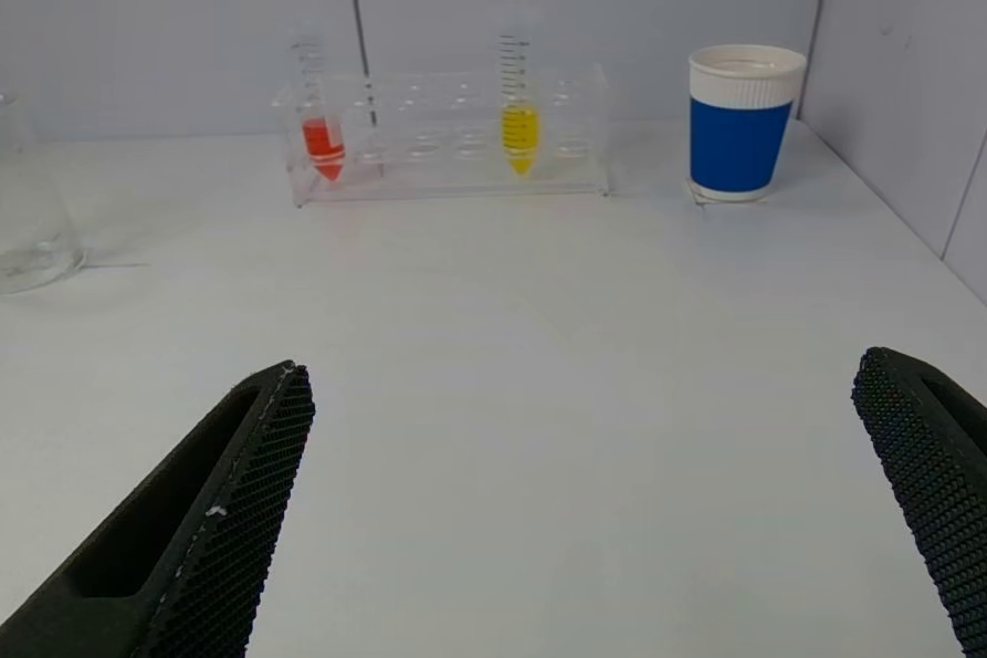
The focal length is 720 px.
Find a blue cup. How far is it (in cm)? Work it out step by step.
Pixel: (746, 75)
Opposite edges: (748, 45), (748, 200)
Apparent size = 200 - 45 = 155 px
True size ≈ 10.6 cm
Depth = focal length × true size / apparent size = 720 × 10.6 / 155 = 49.2 cm
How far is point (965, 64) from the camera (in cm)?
41.0
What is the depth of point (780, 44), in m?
0.64
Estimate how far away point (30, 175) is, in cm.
42.4
